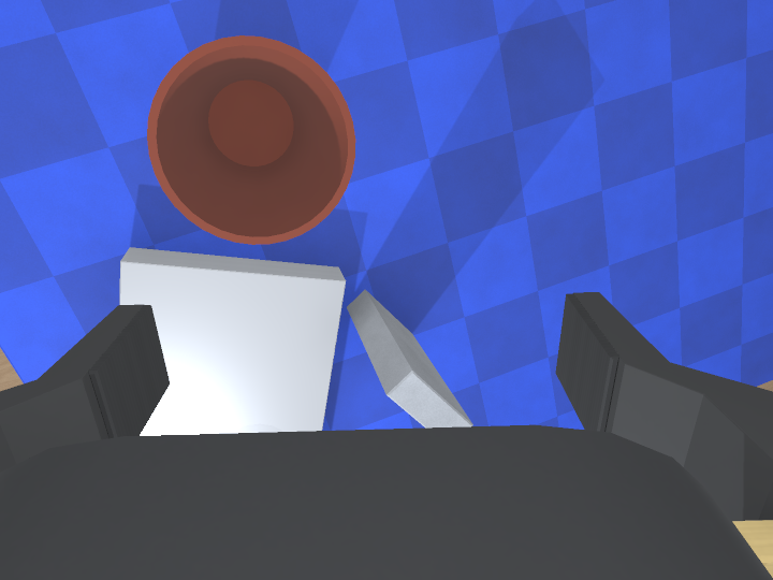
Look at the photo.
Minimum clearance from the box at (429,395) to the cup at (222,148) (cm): 8.4
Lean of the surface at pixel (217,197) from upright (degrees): 6
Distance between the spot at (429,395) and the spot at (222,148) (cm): 17.2
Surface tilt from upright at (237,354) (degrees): 90
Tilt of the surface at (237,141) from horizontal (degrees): 0
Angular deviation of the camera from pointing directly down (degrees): 25
